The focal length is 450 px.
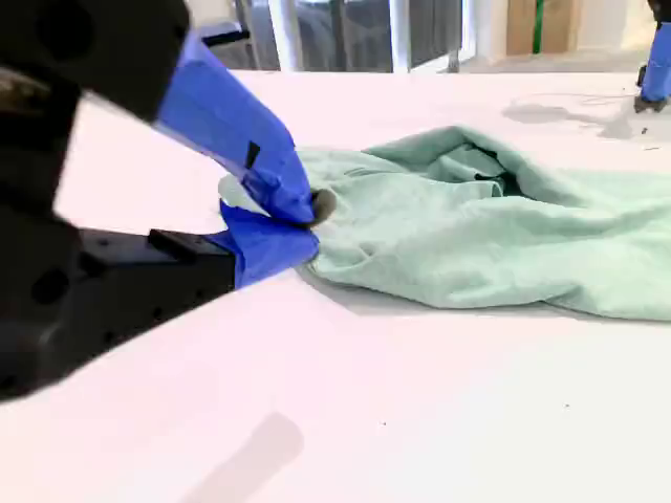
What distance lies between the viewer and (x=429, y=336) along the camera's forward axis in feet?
0.58

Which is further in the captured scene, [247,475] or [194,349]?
[194,349]

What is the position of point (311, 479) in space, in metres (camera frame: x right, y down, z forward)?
(-0.013, 0.072, 0.127)

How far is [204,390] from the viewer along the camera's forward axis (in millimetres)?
161

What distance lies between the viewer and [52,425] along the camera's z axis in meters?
0.15

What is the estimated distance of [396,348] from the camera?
0.17m

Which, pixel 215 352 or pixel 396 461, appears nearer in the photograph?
pixel 396 461

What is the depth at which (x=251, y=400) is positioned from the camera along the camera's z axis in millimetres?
154

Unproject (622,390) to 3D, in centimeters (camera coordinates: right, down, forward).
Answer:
(8.3, 5.2, 14.6)

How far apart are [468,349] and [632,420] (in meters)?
0.05

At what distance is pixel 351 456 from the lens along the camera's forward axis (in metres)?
0.13

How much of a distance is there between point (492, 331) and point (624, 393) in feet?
0.15

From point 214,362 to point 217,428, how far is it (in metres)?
0.03

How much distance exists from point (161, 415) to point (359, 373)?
0.220ft

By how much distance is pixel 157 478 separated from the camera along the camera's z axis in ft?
0.43

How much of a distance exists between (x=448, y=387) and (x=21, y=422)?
5.65 inches

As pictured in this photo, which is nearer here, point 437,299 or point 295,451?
point 295,451

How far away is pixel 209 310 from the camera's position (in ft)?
0.67

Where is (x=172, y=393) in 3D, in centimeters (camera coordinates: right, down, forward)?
(-6.6, 5.9, 16.2)

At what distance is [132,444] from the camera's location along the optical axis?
0.14 metres
